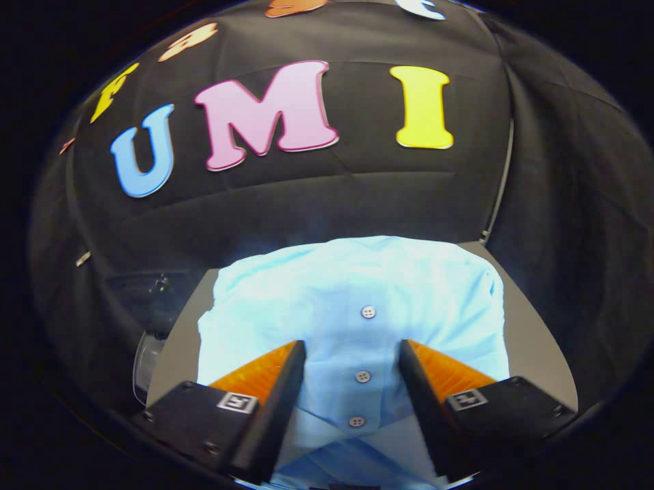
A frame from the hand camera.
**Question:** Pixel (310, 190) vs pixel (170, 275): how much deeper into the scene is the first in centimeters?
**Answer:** 23 cm

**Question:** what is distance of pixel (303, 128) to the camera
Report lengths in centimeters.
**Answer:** 47 cm

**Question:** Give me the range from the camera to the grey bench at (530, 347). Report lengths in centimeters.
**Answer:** 10 cm

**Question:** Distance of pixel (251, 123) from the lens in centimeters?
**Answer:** 46 cm

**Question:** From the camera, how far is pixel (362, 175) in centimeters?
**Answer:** 53 cm

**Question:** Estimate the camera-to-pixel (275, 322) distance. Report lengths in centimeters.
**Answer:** 15 cm

